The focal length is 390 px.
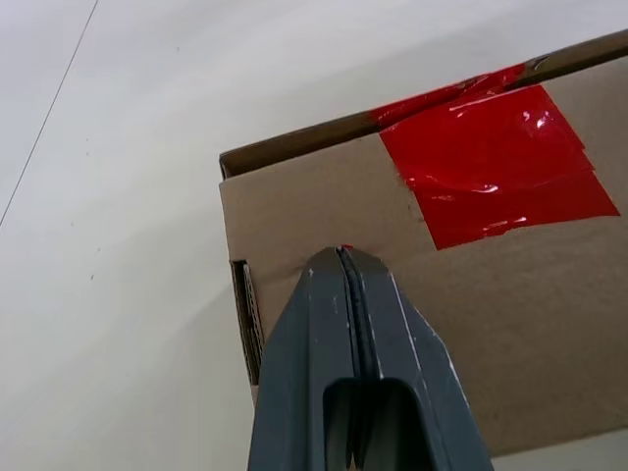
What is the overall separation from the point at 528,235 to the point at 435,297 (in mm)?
28

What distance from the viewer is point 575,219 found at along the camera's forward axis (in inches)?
3.75

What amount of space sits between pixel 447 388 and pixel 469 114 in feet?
0.271

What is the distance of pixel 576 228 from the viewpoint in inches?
3.71

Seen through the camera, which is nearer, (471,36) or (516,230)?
(516,230)

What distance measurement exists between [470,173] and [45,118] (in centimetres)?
26.8

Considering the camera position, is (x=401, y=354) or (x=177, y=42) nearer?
(x=401, y=354)

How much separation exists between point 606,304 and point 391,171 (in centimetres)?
6.0

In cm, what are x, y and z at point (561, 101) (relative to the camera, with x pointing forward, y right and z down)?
(10.9, 7.1, -3.9)

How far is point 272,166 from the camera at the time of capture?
115 mm

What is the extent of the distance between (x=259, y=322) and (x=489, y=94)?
93 millimetres

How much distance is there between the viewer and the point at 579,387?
0.262 ft

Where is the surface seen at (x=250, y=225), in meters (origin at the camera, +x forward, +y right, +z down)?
(0.109, -0.018, -0.003)

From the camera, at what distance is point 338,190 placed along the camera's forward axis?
4.28 inches

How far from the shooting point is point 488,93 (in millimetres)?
114

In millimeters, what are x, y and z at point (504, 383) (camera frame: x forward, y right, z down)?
(83, 42, 32)

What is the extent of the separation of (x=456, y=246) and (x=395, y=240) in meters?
0.015

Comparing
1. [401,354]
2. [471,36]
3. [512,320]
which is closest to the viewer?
[401,354]

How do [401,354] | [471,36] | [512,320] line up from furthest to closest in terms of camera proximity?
[471,36], [512,320], [401,354]

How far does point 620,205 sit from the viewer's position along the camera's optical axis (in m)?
0.095

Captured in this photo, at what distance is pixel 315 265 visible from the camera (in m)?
0.085

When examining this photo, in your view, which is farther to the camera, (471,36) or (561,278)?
(471,36)

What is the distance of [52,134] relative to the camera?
0.792ft
